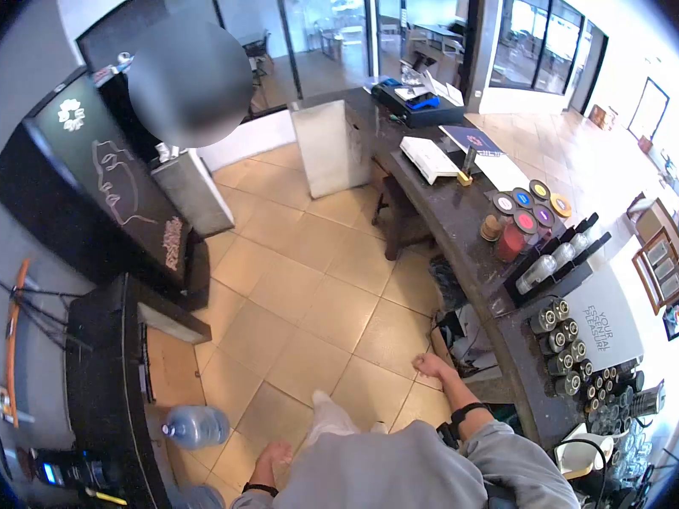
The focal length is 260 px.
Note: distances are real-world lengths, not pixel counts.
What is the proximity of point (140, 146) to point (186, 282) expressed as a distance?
99.7 centimetres

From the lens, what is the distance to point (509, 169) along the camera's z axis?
951mm

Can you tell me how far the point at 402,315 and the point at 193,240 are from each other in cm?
155.4

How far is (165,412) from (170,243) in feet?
3.231

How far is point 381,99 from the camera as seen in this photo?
4.264 feet

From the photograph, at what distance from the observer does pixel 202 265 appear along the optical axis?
1784mm

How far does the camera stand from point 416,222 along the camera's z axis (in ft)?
5.498

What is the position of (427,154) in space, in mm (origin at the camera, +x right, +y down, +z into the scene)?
(363, -413, 983)

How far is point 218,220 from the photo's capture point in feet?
6.327

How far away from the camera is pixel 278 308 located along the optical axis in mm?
1701

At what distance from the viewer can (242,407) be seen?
4.461 ft

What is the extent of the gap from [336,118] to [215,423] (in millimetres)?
2016

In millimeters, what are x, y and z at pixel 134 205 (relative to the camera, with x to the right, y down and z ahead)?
(-1059, -260, 1032)

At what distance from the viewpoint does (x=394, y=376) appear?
4.703ft

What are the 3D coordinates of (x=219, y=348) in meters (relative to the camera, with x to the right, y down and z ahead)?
(-0.817, 0.641, 1.573)

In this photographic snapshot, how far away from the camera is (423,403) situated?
1299 millimetres
